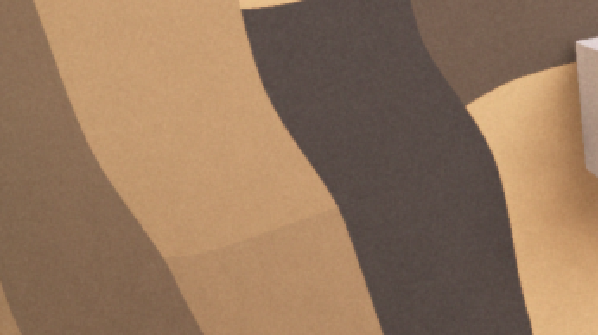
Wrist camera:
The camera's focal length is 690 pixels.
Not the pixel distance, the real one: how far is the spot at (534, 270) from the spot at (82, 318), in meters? About 0.10 m, straight-line.
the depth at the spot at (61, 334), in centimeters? It's roughly 15 cm from the lens.
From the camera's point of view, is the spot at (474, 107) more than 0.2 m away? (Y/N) N.
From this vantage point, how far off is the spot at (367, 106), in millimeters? Somewhere near 138 mm.
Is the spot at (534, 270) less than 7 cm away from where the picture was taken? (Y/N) N.
